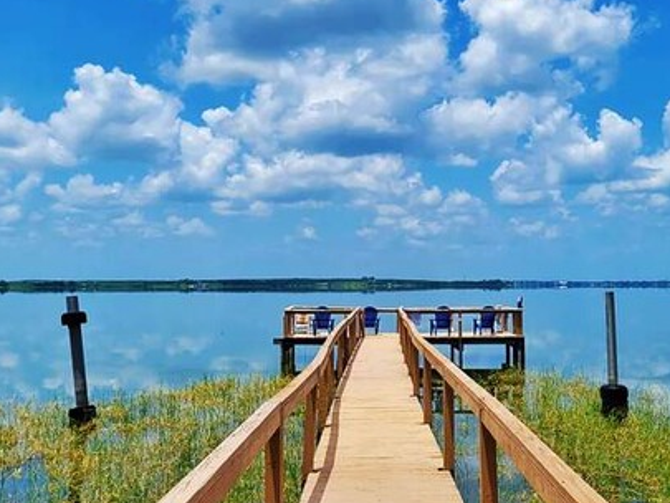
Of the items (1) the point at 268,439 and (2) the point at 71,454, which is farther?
(2) the point at 71,454

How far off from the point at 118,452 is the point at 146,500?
2497 millimetres

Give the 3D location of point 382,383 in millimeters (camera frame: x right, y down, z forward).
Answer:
(851, 2327, 13031)

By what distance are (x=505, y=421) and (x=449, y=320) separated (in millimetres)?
17777

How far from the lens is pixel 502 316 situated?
22278 millimetres

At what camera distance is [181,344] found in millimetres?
42036

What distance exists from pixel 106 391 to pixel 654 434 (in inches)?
531

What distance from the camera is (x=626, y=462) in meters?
9.16

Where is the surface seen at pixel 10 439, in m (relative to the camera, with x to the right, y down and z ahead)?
(-5.11, 2.98, 12.02)

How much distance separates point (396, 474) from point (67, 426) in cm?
851

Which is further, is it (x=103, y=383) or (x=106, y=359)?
(x=106, y=359)

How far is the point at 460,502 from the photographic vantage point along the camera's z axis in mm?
5960

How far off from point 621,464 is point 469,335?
1278 centimetres

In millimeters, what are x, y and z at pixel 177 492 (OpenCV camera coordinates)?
(-580, 895, 2783)

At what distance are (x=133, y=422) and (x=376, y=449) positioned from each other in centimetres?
678

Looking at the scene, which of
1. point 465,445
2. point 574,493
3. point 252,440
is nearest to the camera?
point 574,493

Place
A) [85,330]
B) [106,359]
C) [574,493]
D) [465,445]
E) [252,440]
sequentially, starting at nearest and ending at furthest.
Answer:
1. [574,493]
2. [252,440]
3. [465,445]
4. [106,359]
5. [85,330]

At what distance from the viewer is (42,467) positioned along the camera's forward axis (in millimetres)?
10045

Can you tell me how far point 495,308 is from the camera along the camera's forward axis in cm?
2150

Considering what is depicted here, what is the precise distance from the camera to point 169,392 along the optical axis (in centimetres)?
1701

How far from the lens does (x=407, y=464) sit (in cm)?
728

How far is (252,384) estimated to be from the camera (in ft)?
57.8

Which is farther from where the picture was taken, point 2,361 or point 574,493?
point 2,361
